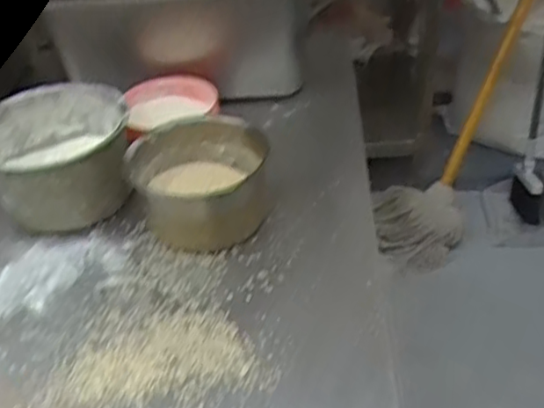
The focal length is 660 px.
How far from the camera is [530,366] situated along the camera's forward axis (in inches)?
71.90

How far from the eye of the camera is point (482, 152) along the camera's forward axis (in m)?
1.893

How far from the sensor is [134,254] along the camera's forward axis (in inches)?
24.50

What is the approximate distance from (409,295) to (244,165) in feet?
4.392

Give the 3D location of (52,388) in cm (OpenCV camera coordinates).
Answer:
(-16.9, 14.1, 50.6)

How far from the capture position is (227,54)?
31.62 inches

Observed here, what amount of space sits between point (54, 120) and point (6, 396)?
0.331 metres

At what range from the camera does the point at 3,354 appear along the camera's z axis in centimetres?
53.7

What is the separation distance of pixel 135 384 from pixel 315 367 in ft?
0.455

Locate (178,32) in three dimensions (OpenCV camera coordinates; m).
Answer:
(-0.113, -0.208, 0.798)

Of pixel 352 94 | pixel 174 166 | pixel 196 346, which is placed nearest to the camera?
pixel 196 346

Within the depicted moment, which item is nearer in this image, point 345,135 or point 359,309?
point 359,309

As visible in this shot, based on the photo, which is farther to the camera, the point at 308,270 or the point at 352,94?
the point at 352,94

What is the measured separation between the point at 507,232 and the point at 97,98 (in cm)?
126.7

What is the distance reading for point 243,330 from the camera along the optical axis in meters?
0.540

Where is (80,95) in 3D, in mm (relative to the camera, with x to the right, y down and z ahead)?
(-208, -118, 717)

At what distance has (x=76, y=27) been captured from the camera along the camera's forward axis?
785 mm

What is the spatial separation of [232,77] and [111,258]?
0.310m

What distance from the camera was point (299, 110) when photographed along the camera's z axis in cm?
82.1

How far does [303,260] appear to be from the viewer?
0.592 meters

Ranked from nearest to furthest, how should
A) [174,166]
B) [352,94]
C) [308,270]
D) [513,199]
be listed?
[308,270] → [174,166] → [352,94] → [513,199]

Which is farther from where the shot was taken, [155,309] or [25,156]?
[25,156]

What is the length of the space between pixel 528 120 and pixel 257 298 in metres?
1.275
